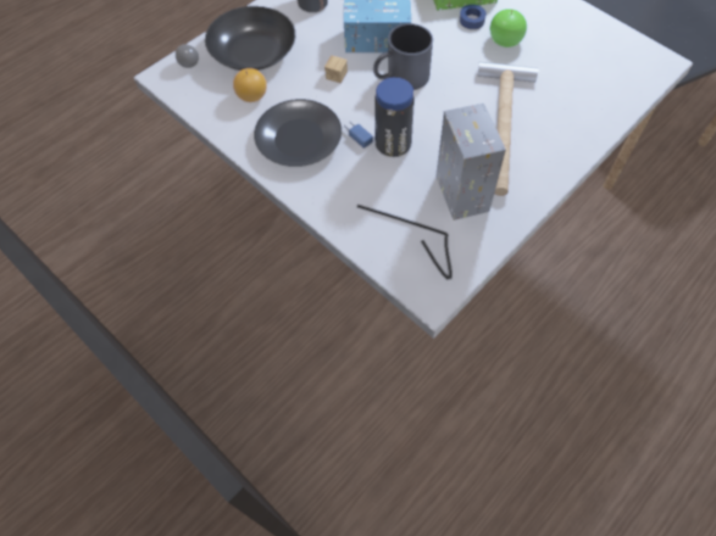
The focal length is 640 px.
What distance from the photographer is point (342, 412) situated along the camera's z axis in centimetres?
160.7

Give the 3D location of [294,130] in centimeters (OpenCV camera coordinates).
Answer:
(-11.1, -24.2, 112.4)

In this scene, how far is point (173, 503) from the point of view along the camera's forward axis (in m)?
1.524

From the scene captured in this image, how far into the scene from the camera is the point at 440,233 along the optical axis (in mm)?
1015

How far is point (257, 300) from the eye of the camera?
176.1 cm

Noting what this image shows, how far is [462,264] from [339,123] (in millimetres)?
337

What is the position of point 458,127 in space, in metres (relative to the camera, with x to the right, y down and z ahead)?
(0.146, -0.205, 0.913)

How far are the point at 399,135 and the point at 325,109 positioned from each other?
0.551ft

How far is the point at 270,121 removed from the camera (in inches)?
44.28

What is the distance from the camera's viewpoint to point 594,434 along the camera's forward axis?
1555 mm

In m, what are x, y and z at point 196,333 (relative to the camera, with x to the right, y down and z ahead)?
(-0.423, 0.171, 1.722)

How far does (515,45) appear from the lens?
1196mm

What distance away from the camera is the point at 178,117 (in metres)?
1.162

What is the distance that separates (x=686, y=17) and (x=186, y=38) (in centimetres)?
160.5

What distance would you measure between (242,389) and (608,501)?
3.042 feet

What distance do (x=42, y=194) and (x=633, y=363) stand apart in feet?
5.743

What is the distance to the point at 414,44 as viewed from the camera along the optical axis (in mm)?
1165
